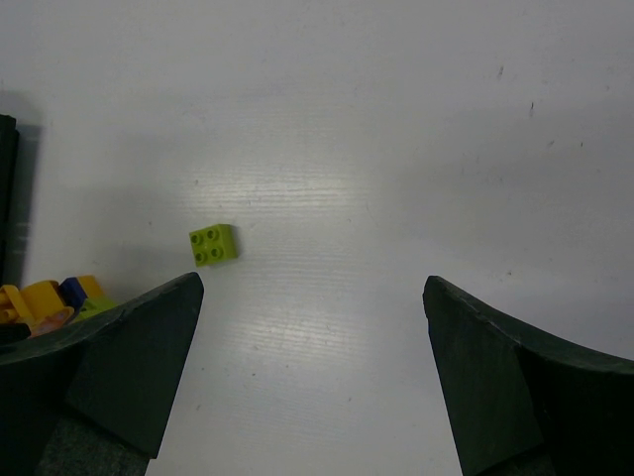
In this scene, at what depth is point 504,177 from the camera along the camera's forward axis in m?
0.291

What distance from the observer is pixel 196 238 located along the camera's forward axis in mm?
341

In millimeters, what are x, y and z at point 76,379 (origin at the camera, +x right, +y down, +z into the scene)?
(-50, 29, 77)

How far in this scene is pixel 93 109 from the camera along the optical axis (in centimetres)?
39.2

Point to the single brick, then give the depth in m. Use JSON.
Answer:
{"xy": [213, 243], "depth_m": 0.336}

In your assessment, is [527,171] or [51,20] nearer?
[527,171]

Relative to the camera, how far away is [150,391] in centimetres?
10.9

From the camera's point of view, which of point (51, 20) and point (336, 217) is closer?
point (336, 217)

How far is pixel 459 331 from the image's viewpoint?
0.360 feet

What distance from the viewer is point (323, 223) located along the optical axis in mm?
328

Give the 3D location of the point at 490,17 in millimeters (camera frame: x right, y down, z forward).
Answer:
(127, -166, 293)

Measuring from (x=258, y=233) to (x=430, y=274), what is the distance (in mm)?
150

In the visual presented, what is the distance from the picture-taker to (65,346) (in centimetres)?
7.9

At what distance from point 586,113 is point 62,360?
1.092 ft

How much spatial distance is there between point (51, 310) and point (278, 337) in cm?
20.1

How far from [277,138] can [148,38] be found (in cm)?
17.3

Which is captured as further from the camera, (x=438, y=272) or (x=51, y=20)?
(x=51, y=20)

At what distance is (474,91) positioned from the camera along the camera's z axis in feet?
0.972
